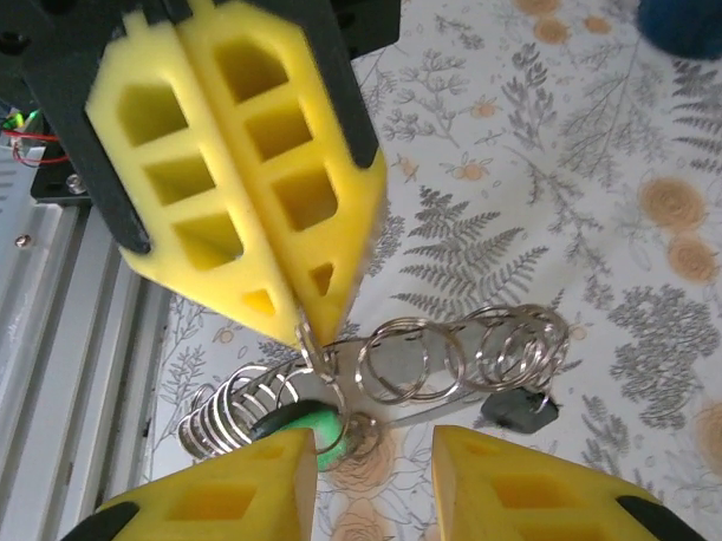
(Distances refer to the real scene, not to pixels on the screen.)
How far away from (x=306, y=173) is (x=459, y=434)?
5.5 centimetres

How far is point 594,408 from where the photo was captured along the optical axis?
0.241 meters

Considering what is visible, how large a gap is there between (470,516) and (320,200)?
59 mm

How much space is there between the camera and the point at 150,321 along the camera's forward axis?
28.0cm

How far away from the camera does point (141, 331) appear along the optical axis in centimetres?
27.8

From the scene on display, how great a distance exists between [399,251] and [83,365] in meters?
0.199

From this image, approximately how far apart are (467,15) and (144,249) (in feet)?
1.276

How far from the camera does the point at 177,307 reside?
0.921 feet

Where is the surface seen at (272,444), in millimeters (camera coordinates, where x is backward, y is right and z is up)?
(-82, -16, -31)

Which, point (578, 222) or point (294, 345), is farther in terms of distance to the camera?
point (578, 222)

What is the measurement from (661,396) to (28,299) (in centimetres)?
37.4

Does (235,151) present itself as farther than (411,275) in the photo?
No

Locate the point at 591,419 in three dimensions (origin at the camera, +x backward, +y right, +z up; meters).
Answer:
(-0.239, 0.122, -0.079)

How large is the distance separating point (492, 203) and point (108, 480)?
10.81 inches

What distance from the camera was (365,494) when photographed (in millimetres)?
229

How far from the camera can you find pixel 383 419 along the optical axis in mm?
245

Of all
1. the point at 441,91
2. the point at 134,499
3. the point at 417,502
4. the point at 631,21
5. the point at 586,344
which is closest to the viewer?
the point at 134,499

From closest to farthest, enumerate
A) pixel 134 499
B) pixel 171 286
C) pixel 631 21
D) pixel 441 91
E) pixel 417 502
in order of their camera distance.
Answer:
1. pixel 134 499
2. pixel 171 286
3. pixel 417 502
4. pixel 441 91
5. pixel 631 21

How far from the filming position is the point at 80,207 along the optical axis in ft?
1.045

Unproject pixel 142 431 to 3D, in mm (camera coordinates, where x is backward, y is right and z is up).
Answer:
(-254, -120, -89)

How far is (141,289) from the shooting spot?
291 millimetres

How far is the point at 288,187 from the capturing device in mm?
85

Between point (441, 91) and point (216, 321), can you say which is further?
point (441, 91)
